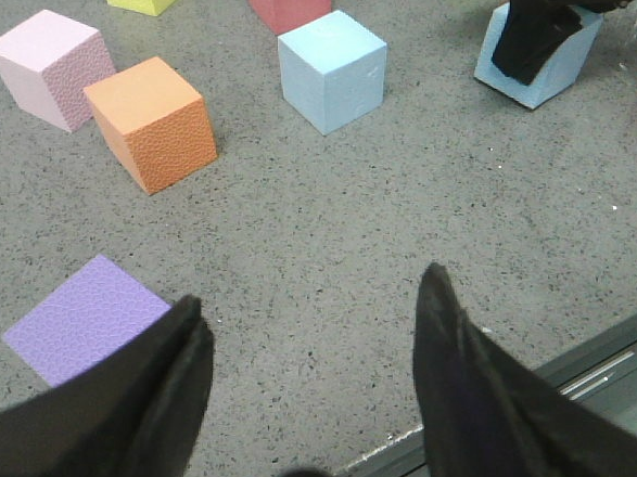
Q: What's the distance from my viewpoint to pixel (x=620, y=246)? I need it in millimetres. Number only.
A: 348
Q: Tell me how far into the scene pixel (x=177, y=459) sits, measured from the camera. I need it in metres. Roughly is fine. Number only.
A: 0.10
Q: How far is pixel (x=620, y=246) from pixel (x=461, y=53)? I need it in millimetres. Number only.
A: 223
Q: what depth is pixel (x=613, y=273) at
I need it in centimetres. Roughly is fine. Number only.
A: 34
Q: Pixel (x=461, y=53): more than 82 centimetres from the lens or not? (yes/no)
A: no
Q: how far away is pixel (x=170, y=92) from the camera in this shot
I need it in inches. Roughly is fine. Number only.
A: 14
